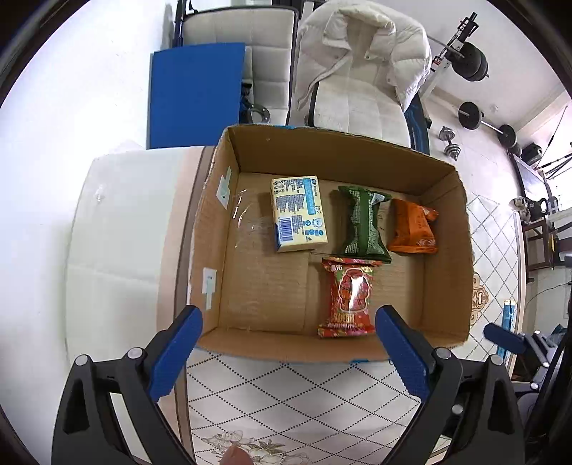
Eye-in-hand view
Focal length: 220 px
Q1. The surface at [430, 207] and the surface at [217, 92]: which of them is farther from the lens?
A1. The surface at [217, 92]

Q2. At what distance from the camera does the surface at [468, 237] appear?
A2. Approximately 220 millimeters

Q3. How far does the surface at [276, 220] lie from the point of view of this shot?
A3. Approximately 272 millimeters

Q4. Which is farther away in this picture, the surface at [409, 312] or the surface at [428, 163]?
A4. The surface at [409, 312]

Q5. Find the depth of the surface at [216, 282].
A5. Approximately 269 millimeters

